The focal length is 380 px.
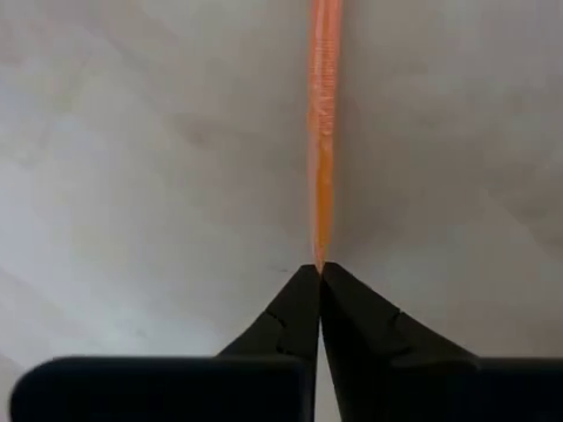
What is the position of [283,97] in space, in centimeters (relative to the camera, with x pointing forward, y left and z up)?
(10.3, 0.0, 3.1)

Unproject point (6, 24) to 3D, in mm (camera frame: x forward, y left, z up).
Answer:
(107, 79, 53)

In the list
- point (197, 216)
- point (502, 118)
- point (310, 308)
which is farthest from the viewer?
point (197, 216)

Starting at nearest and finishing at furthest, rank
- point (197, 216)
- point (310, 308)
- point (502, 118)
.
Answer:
point (310, 308) < point (502, 118) < point (197, 216)

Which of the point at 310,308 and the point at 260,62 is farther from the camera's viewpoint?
the point at 260,62

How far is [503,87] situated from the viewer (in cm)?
9.3

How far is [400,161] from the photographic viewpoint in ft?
0.34

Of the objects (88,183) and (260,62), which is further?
(88,183)

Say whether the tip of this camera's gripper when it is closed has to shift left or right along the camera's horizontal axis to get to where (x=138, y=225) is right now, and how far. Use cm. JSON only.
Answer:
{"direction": "left", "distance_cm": 5.9}

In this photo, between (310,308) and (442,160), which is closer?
(310,308)

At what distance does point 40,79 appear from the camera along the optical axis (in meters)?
0.11

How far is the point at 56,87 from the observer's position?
11.3 cm

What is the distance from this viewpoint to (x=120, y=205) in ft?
0.42

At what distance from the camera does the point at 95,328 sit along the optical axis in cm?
15.7

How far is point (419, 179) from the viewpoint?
10.6cm

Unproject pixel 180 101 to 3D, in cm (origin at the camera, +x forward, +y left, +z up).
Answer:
(10.8, 2.9, 3.1)

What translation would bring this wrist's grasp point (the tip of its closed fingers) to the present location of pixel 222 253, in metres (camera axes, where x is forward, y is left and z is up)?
(0.020, 0.030, 0.005)

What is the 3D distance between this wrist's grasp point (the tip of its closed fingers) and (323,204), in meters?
0.02

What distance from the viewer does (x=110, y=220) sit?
131 mm

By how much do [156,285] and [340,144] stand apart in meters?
0.09

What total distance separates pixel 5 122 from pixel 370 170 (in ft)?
0.38

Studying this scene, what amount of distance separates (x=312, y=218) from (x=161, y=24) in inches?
2.70

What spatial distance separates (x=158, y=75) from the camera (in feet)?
0.35

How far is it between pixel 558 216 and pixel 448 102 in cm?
4.5

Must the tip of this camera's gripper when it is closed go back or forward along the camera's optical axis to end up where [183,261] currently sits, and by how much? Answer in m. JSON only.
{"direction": "forward", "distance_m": 0.024}

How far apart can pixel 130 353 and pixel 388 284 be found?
11.2cm

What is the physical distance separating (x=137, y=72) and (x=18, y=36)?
0.04 m
